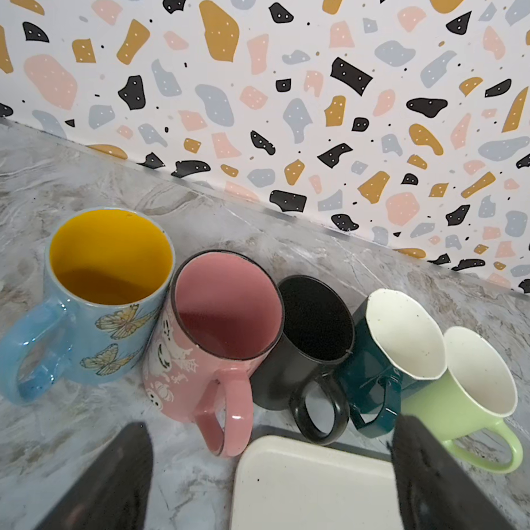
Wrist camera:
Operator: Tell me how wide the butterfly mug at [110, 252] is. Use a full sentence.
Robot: The physical width of the butterfly mug at [110, 252] comes out to 8.3 cm.
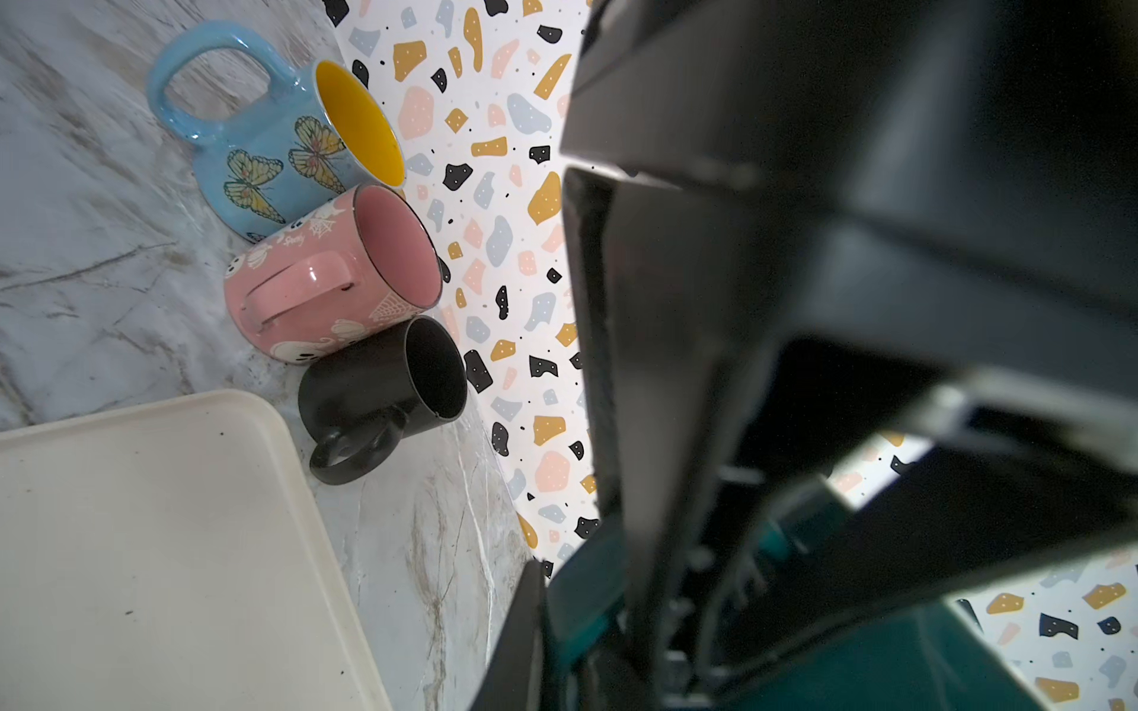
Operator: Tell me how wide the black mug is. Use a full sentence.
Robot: The physical width of the black mug comes out to 7.7 cm.
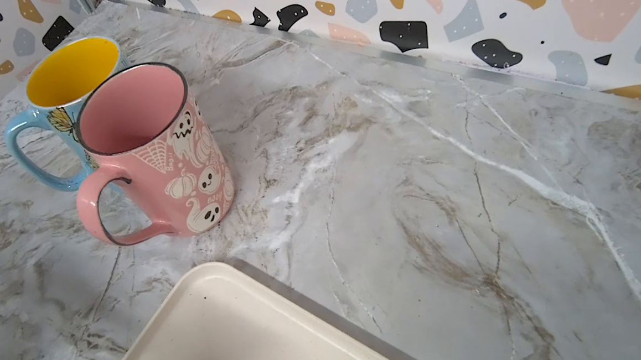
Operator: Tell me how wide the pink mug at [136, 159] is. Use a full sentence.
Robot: The physical width of the pink mug at [136, 159] comes out to 10.2 cm.
